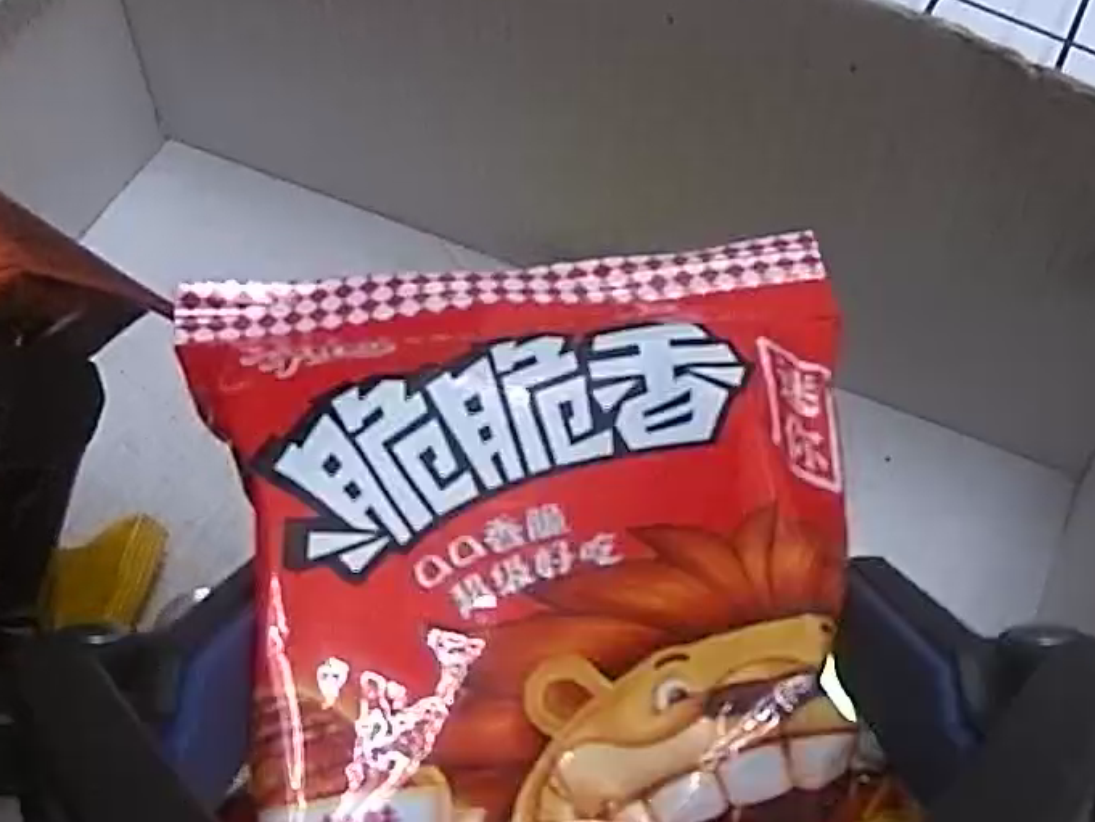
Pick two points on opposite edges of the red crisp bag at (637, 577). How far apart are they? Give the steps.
Physical size ≈ 6.5 cm
Edges: (261, 631), (845, 548)
Size in the image = √((845 - 261)² + (631 - 548)²) = 590 px
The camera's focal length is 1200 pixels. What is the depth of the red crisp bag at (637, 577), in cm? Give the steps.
Distance = focal length · physical size / size in the image = 1200 · 6.5 / 590 = 13.2 cm
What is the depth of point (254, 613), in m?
0.12
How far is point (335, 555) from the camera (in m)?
0.13
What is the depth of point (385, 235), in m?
0.32
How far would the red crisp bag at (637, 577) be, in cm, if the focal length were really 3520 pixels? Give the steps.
Distance = focal length · physical size / size in the image = 3520 · 6.5 / 590 = 38.8 cm
